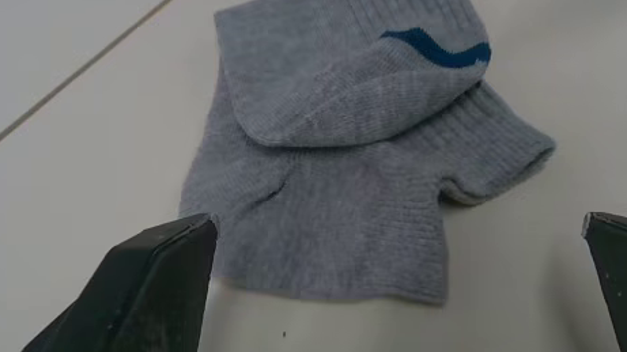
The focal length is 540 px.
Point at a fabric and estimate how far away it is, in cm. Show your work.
Position in the image: (357, 112)
Edge pixels: (207, 120), (542, 134)
Size in pixels = √((542 − 207)² + (134 − 120)²) = 335 px
Actual size ≈ 9.5 cm
Distance from the camera = focal length × actual size ÷ size in pixels = 540 × 9.5 ÷ 335 = 15.3 cm
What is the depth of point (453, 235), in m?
0.129
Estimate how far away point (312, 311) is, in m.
0.123
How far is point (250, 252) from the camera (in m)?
0.129
